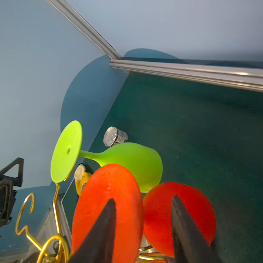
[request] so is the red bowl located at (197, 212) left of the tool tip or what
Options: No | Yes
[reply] No
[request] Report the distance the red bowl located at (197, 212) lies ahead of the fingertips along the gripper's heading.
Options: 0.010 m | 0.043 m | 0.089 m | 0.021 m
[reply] 0.043 m
